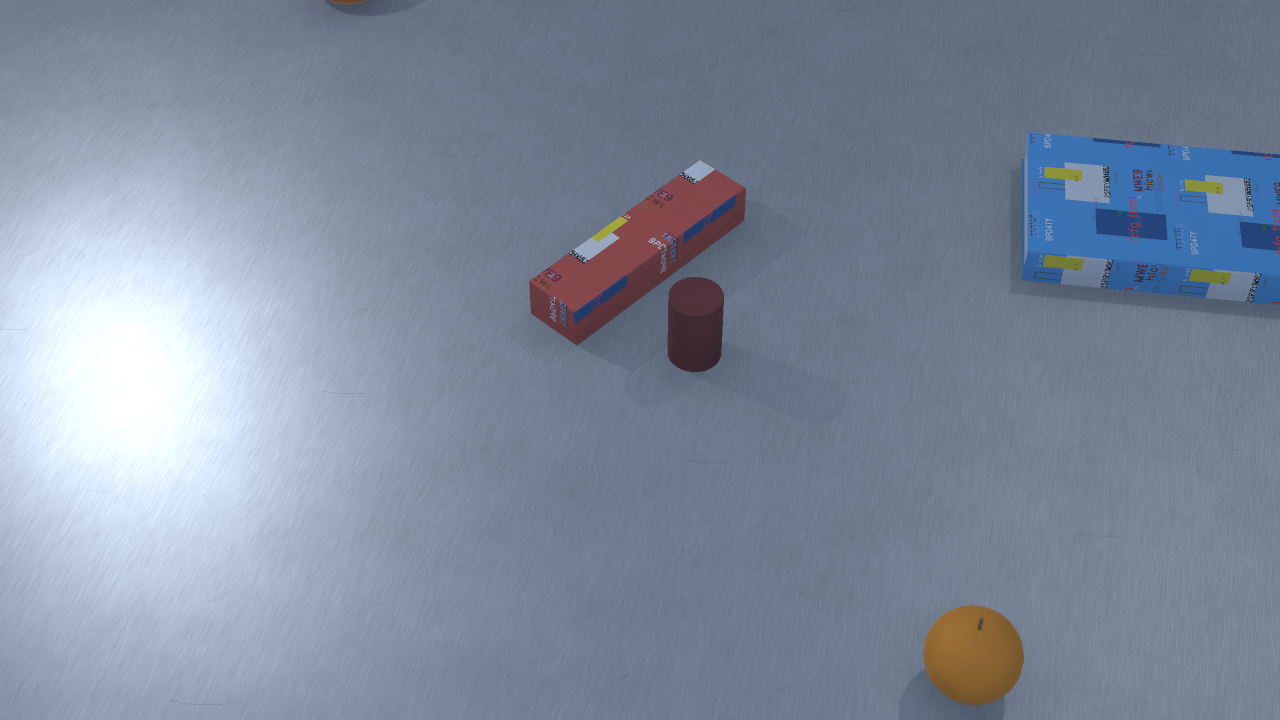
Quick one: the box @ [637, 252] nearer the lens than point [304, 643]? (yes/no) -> no
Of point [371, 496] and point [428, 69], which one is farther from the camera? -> point [428, 69]
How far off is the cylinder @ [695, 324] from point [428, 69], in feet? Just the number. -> 1.4
